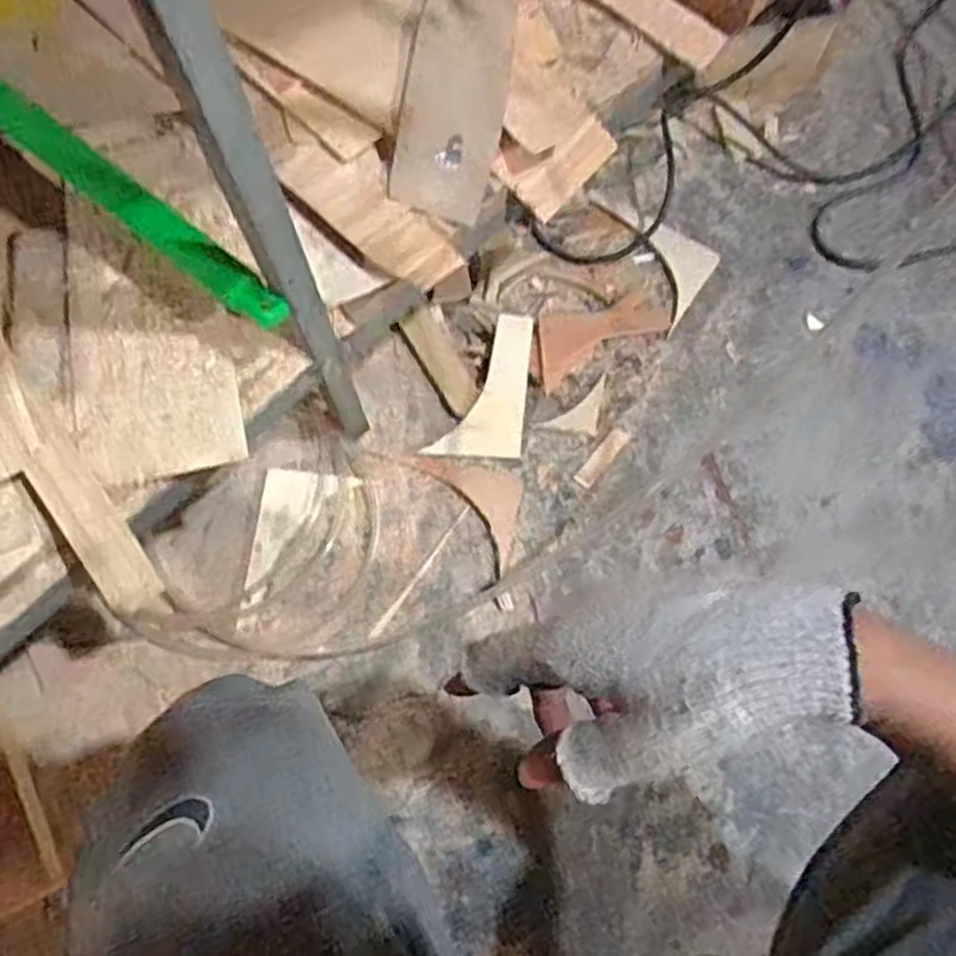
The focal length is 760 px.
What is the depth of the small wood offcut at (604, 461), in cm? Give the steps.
Edge pixels: (624, 430), (579, 486)
True size ≈ 7.0 cm
Size in pixels = sqrt((624 - 579)^2 + (486 - 430)^2) = 72 px
Depth = focal length * true size / size in pixels = 760 * 7.0 / 72 = 73.9 cm
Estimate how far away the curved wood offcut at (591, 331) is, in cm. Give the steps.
Edge pixels: (539, 381), (668, 311)
True size ≈ 15.0 cm
Size in pixels = sqrt((668 - 539)^2 + (381 - 311)^2) = 147 px
Depth = focal length * true size / size in pixels = 760 * 15.0 / 147 = 77.6 cm
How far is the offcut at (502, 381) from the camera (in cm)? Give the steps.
Edge pixels: (501, 313), (501, 459)
True size ≈ 14.2 cm
Size in pixels = 459 - 313 = 146 px
Depth = focal length * true size / size in pixels = 760 * 14.2 / 146 = 73.9 cm
